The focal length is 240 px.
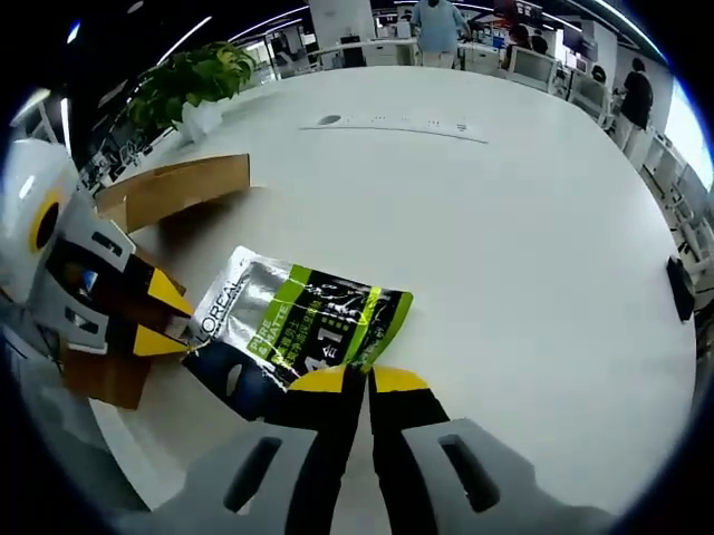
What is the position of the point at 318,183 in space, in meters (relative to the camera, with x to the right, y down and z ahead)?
(-0.042, -0.084, 0.237)

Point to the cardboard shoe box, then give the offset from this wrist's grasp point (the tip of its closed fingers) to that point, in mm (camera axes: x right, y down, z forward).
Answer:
[167, 195], offset (-169, -111, 14)

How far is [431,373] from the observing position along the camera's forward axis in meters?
0.123

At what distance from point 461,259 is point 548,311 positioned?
3.17 inches

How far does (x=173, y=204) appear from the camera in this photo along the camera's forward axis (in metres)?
0.151

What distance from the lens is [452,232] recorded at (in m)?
0.177

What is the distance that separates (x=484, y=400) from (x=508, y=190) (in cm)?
19.5

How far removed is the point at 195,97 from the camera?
35.7 centimetres

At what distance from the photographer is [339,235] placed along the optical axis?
0.192m

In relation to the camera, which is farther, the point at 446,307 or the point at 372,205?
the point at 372,205

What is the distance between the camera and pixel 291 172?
0.857ft

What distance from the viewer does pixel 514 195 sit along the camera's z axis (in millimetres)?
190

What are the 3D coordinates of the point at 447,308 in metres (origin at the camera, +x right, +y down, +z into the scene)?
(0.058, 0.030, 0.144)

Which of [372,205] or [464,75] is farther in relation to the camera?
[464,75]

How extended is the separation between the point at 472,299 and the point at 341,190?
15.6 centimetres

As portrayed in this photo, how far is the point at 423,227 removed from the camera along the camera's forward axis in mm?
184

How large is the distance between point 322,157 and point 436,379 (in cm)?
26.2

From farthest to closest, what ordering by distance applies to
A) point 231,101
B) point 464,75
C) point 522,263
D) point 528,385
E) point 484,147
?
point 231,101, point 464,75, point 484,147, point 522,263, point 528,385

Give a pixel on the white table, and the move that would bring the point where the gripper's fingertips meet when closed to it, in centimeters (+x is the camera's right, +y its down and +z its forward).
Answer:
(502, 223), offset (11.3, -8.9, 4.6)

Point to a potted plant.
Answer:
(190, 80)
